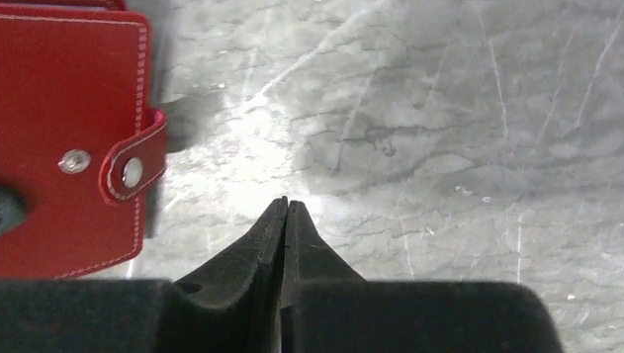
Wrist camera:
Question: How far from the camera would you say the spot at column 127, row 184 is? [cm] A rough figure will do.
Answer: The distance from the camera to the spot at column 127, row 184 comes out to 15 cm.

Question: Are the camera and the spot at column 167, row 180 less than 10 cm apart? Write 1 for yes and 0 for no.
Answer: 0

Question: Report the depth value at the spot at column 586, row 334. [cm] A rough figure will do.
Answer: Measured from the camera, the spot at column 586, row 334 is 18 cm away.

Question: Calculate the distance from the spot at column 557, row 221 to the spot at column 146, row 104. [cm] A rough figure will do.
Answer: The 3D distance between the spot at column 557, row 221 and the spot at column 146, row 104 comes to 16 cm.

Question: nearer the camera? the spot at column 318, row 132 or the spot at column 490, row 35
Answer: Of the two, the spot at column 318, row 132 and the spot at column 490, row 35, the one nearest the camera is the spot at column 490, row 35.

